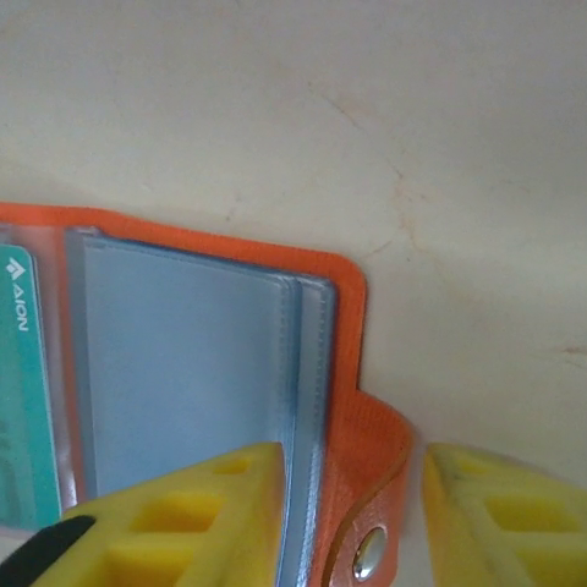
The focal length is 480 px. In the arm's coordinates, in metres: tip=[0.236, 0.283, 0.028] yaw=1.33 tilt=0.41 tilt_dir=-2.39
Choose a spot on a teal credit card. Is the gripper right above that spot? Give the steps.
Teal credit card: at (9, 486)
Spot straight below the gripper: (374, 433)
Offset right in the image ≈ -0.105 m
Offset up in the image ≈ -0.032 m
Image right, in the arm's axes = (cos(yaw), sin(yaw)) = (cos(1.33), sin(1.33)) = (0.238, 0.971)
Image up, in the arm's axes = (-sin(yaw), cos(yaw)) = (-0.971, 0.238)
Move = offset right × image right + offset up × image up = -0.105 × (0.238, 0.971) + (-0.032) × (-0.971, 0.238) = (0.006, -0.110) m
New position = tip + move = (0.236, 0.283) + (0.006, -0.110) = (0.242, 0.173) m
Length of the move = √(0.006² + (-0.110)²) = 0.110 m
Lined up (within 0.02 m)? 0.110 ≥ 0.02, so no
